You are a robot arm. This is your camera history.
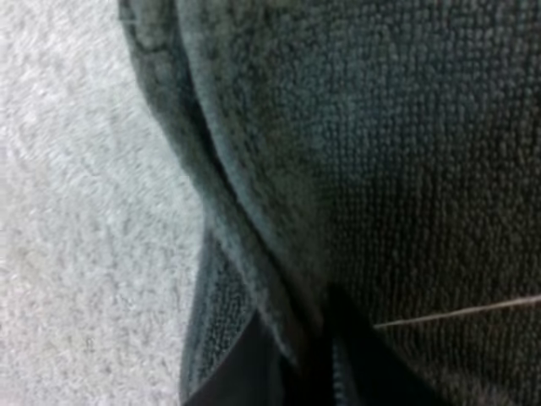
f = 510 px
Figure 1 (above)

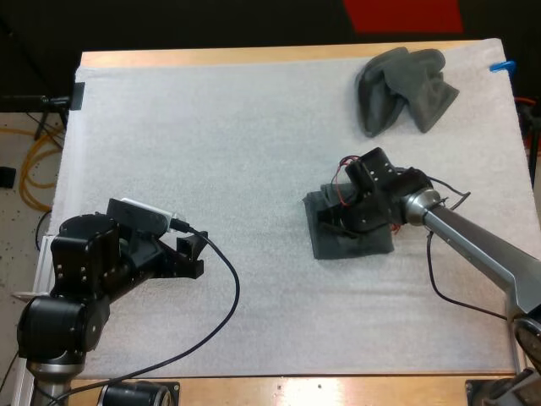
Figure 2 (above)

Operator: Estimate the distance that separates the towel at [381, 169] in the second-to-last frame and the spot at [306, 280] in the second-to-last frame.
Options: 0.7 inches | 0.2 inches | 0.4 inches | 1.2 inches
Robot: 1.2 inches
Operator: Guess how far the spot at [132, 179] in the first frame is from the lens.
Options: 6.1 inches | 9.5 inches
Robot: 6.1 inches
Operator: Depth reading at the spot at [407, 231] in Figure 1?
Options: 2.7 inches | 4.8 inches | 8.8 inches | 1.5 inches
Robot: 4.8 inches
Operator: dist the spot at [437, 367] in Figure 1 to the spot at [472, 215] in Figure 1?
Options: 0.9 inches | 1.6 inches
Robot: 1.6 inches
